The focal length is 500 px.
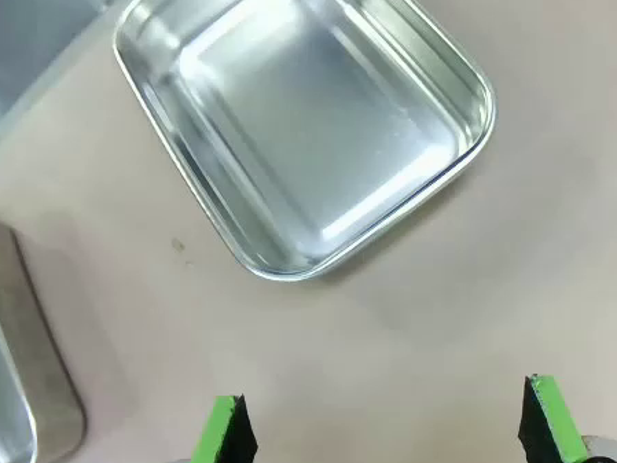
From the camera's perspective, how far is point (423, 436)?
223 millimetres

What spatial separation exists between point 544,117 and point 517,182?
3.9 centimetres

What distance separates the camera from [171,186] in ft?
0.93

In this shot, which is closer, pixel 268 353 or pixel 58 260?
pixel 268 353

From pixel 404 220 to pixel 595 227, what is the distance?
9.7cm

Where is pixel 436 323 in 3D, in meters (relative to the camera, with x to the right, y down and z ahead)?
(0.061, 0.044, 0.231)

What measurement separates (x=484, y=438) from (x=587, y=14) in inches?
9.39

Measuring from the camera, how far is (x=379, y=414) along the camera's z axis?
23.1 centimetres

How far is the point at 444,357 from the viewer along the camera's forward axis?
0.23 m

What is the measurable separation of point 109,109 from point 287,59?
4.92 inches

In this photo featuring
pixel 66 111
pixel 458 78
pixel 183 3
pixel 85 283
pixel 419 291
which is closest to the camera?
pixel 458 78

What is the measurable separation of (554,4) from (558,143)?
0.288 feet

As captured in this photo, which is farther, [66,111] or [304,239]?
[66,111]

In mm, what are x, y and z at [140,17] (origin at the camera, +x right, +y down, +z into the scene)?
(-96, -120, 253)

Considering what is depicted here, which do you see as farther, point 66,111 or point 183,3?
point 66,111

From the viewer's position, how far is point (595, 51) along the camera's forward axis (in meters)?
0.23

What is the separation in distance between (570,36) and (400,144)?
118 mm

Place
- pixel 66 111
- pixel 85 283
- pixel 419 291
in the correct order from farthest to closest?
pixel 66 111 > pixel 85 283 > pixel 419 291

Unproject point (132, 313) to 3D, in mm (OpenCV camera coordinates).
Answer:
(-103, 47, 277)

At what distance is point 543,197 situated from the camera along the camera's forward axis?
0.23 meters

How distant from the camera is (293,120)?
10.57 inches

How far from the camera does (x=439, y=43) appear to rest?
205mm

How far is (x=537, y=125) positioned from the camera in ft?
0.77
